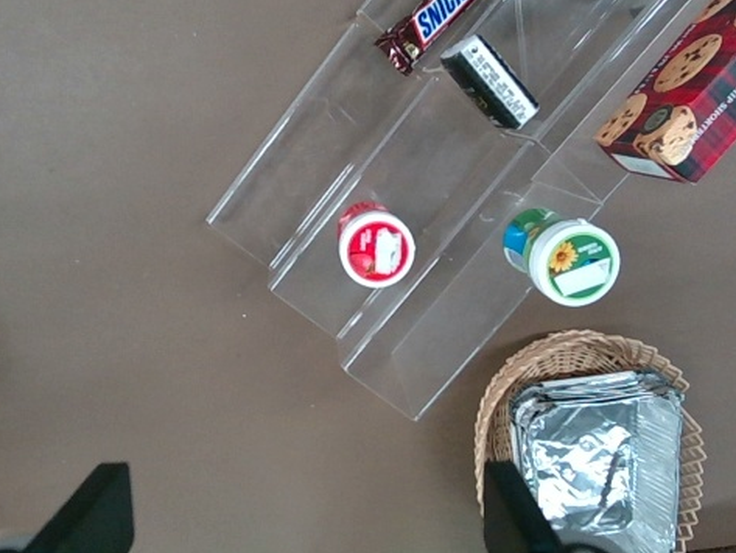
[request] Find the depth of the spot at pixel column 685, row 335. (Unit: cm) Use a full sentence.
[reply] In camera coordinates, the spot at pixel column 685, row 335 has a depth of 65.3 centimeters.
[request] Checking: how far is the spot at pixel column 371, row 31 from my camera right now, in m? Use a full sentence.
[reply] The spot at pixel column 371, row 31 sits 0.542 meters from the camera.
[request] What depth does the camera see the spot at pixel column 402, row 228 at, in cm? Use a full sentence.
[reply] In camera coordinates, the spot at pixel column 402, row 228 has a depth of 39.6 centimeters.
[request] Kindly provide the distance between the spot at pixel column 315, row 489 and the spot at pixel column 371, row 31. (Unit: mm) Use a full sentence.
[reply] The direct distance between the spot at pixel column 315, row 489 and the spot at pixel column 371, row 31 works out to 461 millimeters.
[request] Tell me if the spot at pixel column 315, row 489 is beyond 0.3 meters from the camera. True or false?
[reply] True.
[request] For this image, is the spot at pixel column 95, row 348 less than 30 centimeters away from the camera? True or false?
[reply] False.
